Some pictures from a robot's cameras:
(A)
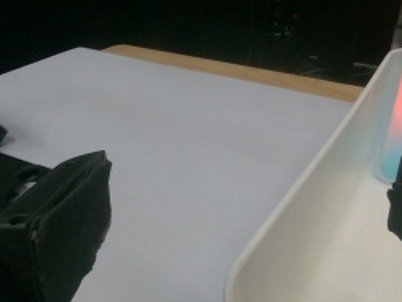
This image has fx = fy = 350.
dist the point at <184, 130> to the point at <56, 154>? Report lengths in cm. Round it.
Around 13 cm.
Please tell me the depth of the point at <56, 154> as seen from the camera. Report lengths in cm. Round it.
Around 36 cm.
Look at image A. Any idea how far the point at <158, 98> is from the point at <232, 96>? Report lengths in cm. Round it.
Around 10 cm.
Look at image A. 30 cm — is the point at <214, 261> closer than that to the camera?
Yep.
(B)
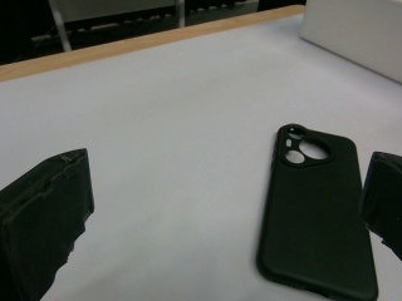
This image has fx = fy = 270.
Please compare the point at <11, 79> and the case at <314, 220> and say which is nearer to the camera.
The case at <314, 220>.
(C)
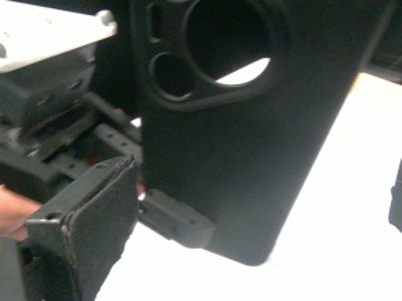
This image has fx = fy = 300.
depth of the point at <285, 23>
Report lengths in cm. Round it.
Around 10 cm.
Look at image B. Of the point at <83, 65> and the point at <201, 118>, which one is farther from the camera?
The point at <83, 65>.
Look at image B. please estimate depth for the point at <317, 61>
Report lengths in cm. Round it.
Around 42 cm.
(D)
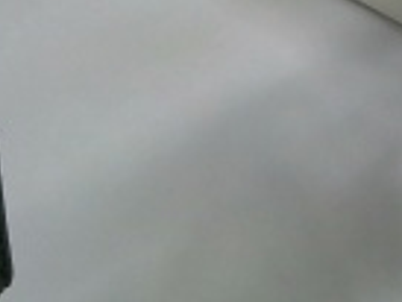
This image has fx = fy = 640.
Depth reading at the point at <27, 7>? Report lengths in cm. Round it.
Around 36 cm.
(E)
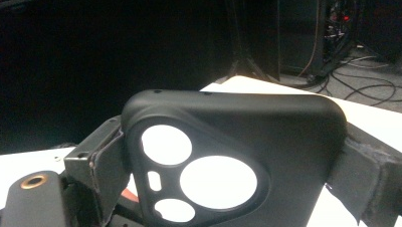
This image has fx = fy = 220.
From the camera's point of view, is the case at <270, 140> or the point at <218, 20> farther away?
The point at <218, 20>.
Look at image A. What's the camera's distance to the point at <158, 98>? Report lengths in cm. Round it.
Around 46 cm.
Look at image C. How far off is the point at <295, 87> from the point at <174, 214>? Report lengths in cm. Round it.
Around 9 cm.
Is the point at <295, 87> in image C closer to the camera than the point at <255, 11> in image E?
Yep.
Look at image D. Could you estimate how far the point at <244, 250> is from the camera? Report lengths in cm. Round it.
Around 25 cm.
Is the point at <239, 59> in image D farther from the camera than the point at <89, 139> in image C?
Yep.
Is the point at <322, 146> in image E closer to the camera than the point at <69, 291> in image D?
Yep.
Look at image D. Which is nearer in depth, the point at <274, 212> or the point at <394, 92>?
The point at <274, 212>.
